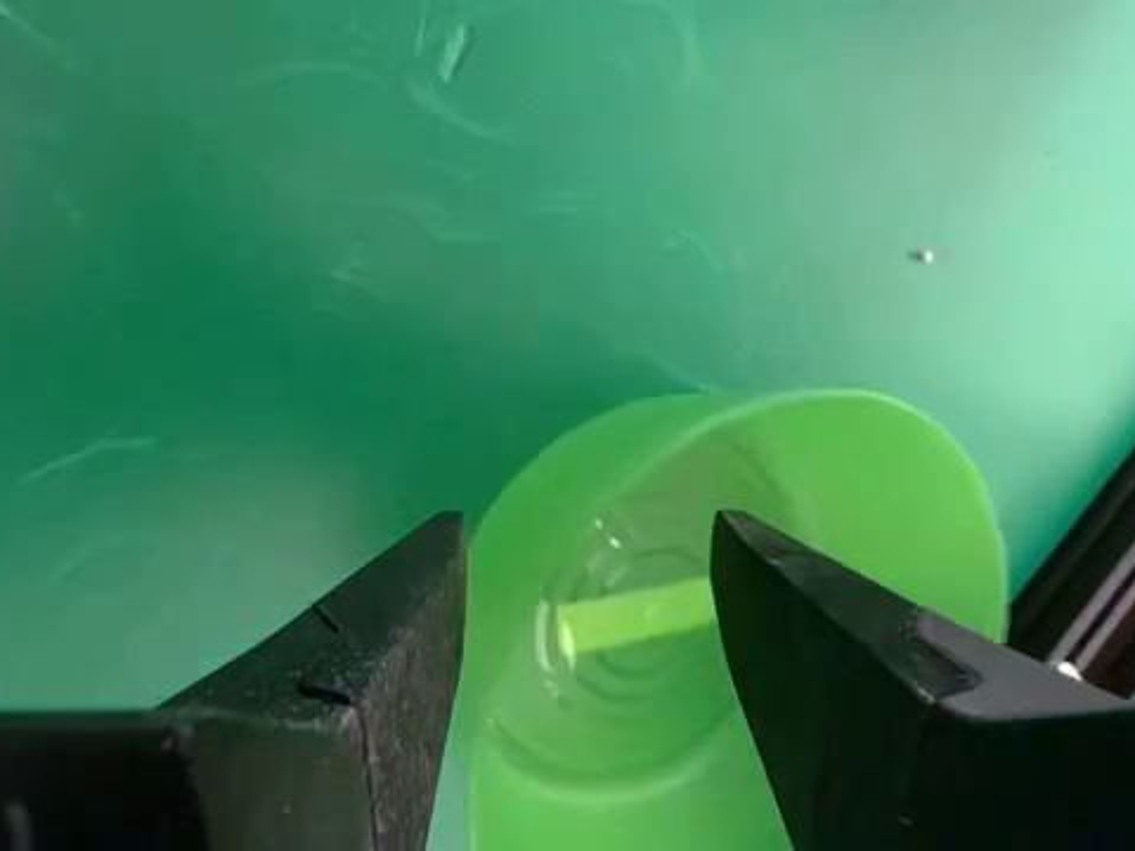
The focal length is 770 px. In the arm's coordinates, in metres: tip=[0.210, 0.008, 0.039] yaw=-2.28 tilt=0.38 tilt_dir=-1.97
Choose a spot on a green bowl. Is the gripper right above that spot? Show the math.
Green bowl: at (824, 485)
Where the gripper would land: (501, 461)
Offset right in the picture ~ 0.072 m
Offset up in the picture ~ -0.010 m
Picture right, in the arm's axes = (cos(yaw), sin(yaw)) = (cos(-2.28), sin(-2.28)) = (-0.651, -0.759)
Picture up, in the arm's axes = (-sin(yaw), cos(yaw)) = (0.759, -0.651)
Move = offset right * picture right + offset up * picture up = 0.072 * (-0.651, -0.759) + (-0.010) * (0.759, -0.651) = (-0.054, -0.048) m
New position = tip + move = (0.210, 0.008) + (-0.054, -0.048) = (0.156, -0.040) m
Length of the move = sqrt((-0.054)**2 + (-0.048)**2) = 0.072 m
Lined up (within 0.02 m)? 0.072 >= 0.02, so no
